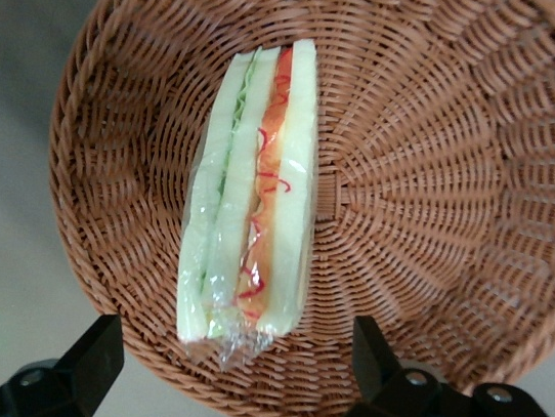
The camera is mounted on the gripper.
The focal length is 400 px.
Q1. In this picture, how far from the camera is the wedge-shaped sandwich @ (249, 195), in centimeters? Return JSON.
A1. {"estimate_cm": 16.3}

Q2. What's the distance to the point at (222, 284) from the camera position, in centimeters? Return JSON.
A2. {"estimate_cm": 14.8}

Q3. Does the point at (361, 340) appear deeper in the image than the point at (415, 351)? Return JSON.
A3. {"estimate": false}

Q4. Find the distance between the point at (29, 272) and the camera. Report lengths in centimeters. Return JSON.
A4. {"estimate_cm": 30.6}

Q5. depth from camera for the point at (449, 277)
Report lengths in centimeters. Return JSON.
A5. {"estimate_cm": 24.9}

